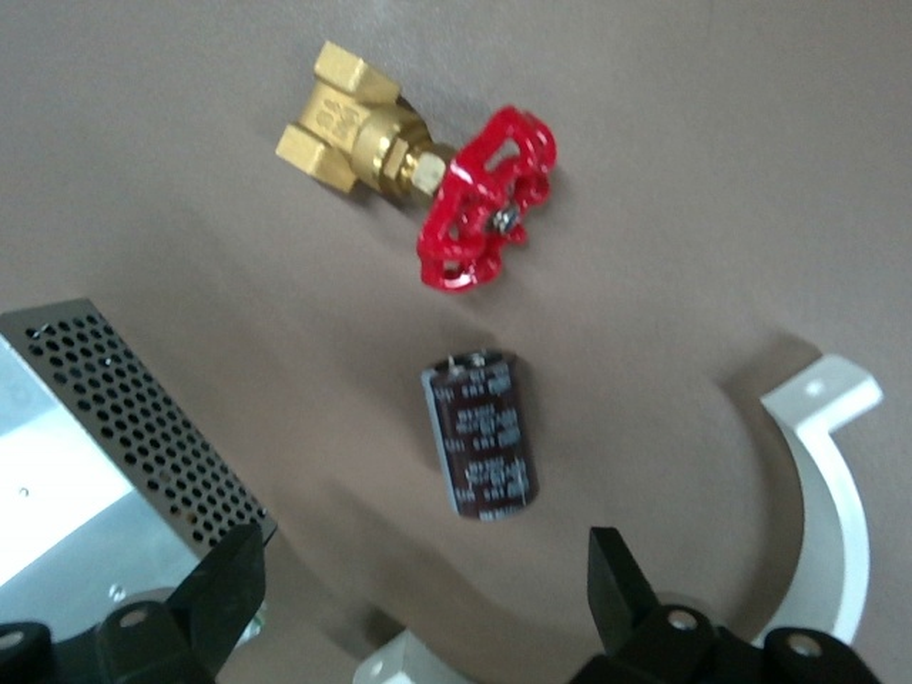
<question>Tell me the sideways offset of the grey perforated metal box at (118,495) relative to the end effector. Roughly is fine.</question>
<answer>Maybe 9 centimetres left.</answer>
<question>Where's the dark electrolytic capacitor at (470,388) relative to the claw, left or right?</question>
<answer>Looks like right.</answer>
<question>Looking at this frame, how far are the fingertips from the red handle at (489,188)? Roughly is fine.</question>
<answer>Around 11 centimetres to the red handle at (489,188).</answer>
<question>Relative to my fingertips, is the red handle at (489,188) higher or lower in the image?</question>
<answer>In the image, the red handle at (489,188) appears higher than the fingertips.</answer>
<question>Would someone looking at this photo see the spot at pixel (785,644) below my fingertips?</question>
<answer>Yes.</answer>
